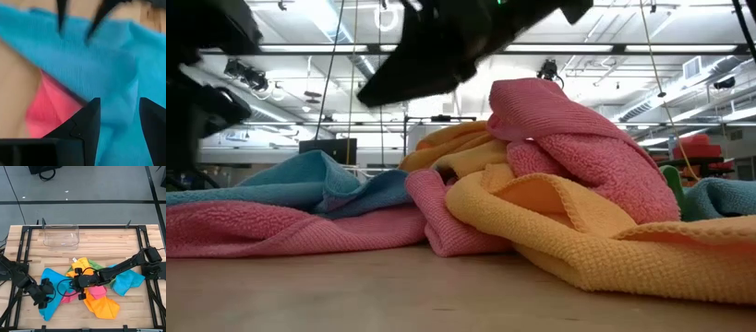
am I lined up on the spread blue towel at (x=113, y=59) to within 0.8 in
[A] Yes
[B] No
A
How far forward until the jaws are level with the spread blue towel at (x=113, y=59)?
[A] 2 in
[B] 6 in
[C] 3 in
[D] 1 in
B
